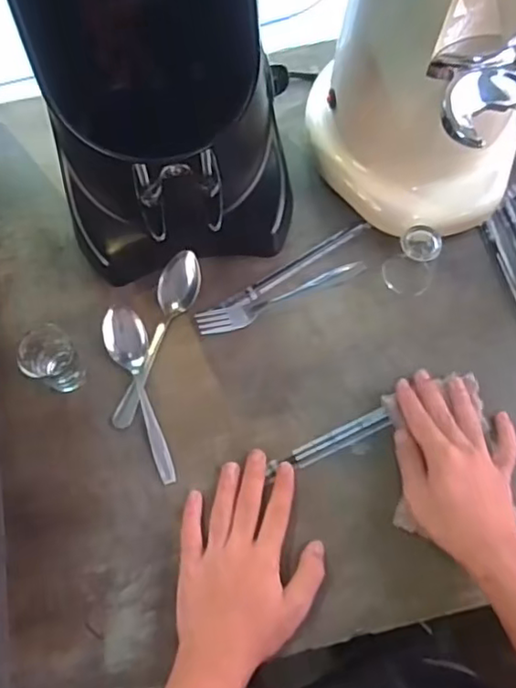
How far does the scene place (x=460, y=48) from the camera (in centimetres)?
44.0

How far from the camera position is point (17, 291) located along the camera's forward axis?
59.1cm

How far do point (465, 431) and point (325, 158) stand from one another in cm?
29.7

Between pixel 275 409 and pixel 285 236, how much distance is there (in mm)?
171

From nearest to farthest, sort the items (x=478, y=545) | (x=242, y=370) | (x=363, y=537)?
(x=478, y=545), (x=363, y=537), (x=242, y=370)

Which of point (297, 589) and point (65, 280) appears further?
point (65, 280)

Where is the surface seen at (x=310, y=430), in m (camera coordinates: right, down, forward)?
(0.046, 0.077, 0.547)

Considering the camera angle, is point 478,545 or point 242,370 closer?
point 478,545

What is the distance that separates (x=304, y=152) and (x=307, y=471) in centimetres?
33.3

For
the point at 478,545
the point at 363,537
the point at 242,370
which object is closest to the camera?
the point at 478,545

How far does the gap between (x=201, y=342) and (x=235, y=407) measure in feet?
0.227

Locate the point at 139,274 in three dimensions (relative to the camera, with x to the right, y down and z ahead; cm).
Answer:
(-11.2, -6.6, 58.2)

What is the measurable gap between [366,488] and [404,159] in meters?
0.292

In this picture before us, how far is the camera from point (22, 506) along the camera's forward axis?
1.707ft

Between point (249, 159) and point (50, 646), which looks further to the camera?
point (249, 159)

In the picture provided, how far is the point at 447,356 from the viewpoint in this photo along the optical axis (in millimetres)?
570

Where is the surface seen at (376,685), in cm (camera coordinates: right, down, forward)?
(7.8, 22.4, 40.7)

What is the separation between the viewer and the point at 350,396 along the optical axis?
0.557 metres

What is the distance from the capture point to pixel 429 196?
0.575m

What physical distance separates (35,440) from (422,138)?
16.67 inches

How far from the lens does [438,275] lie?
59.7 centimetres

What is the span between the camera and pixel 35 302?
58.9cm

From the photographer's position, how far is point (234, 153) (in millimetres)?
558
